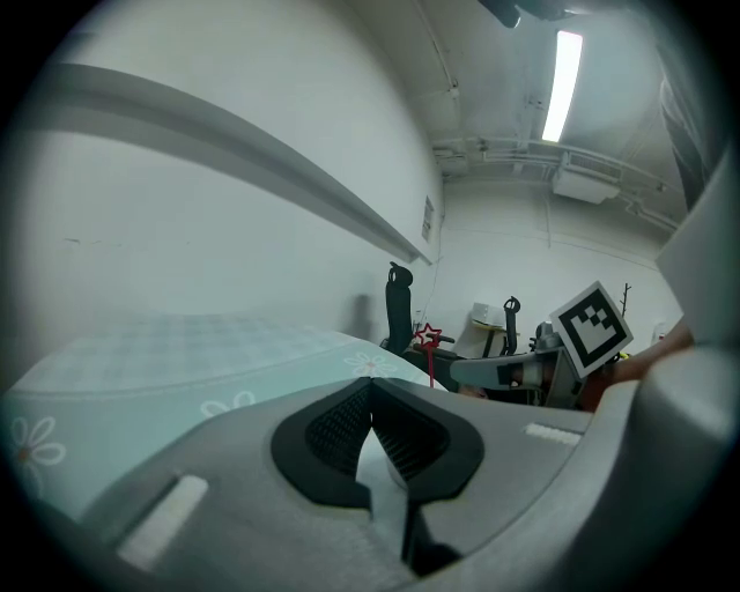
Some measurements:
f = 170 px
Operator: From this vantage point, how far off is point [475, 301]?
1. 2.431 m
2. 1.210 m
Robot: 1. 2.431 m
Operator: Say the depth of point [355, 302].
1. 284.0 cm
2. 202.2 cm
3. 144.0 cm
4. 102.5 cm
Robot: 3. 144.0 cm
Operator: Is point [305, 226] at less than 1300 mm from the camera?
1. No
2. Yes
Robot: 2. Yes
